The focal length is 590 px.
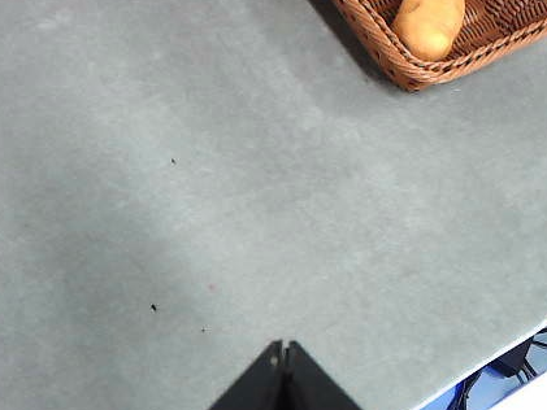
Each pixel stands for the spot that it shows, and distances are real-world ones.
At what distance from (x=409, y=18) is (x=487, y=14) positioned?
110 millimetres

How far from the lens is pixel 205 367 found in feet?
1.31

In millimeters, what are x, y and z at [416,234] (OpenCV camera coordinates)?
(114, 23, 467)

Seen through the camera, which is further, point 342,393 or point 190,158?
point 190,158

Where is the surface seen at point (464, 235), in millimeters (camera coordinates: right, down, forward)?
(154, 25, 472)

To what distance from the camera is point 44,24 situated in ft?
1.67

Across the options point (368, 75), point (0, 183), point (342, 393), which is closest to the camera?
point (342, 393)

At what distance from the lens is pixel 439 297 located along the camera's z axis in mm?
444

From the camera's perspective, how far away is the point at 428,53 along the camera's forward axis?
0.50 meters

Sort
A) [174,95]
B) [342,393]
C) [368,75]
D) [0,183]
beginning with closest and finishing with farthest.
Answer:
[342,393]
[0,183]
[174,95]
[368,75]

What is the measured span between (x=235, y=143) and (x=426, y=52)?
17.8cm

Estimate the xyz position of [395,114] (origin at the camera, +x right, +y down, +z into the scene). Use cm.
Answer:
(10.6, -7.8, 51.7)

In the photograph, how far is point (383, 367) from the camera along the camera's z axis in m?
0.41

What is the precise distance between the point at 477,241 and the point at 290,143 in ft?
0.56

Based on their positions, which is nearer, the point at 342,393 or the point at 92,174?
the point at 342,393

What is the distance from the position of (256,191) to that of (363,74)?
155mm

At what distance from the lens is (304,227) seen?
1.498 feet

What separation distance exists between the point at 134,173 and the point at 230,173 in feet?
0.24

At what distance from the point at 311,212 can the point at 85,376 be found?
0.667 ft

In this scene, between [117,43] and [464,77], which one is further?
[464,77]

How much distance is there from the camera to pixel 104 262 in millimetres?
423

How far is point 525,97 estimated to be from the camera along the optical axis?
0.55 meters

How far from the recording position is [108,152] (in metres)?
0.46
